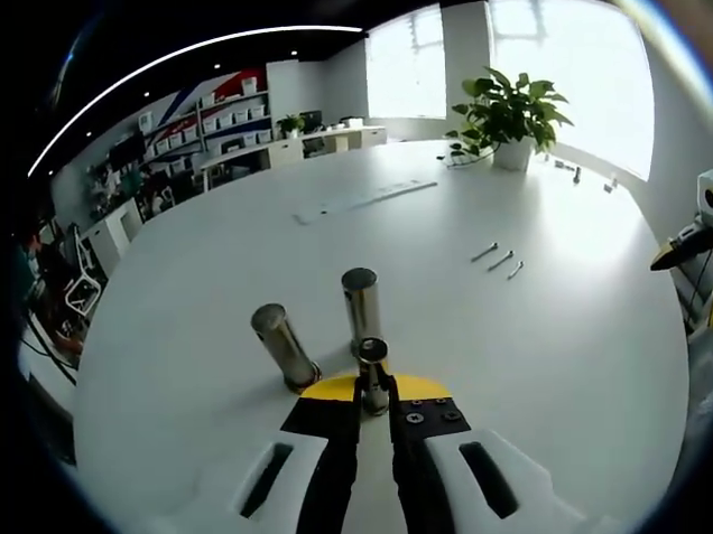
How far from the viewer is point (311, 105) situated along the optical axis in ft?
14.408

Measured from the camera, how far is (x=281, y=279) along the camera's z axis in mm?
240

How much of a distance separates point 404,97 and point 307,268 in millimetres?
3715

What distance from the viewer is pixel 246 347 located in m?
0.170

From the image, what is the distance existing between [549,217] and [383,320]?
375 millimetres

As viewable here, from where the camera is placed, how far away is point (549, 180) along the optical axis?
0.543 meters

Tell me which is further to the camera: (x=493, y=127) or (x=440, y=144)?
(x=440, y=144)

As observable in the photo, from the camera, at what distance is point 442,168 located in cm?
57.8

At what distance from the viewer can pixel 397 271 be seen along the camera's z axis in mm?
232

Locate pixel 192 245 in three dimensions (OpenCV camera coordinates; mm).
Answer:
(-287, -39, 342)

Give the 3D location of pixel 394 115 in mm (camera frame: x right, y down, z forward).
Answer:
(560, -2409, 3188)

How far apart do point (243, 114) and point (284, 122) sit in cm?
221.5

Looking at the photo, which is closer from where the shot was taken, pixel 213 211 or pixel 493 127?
pixel 213 211

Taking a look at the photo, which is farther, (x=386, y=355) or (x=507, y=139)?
(x=507, y=139)

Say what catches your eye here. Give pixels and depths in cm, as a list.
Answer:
- short grey steel pin (373, 358): 9.5 cm

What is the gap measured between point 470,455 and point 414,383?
0.047 meters

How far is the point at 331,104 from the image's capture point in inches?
169.53

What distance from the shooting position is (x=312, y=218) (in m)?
0.357
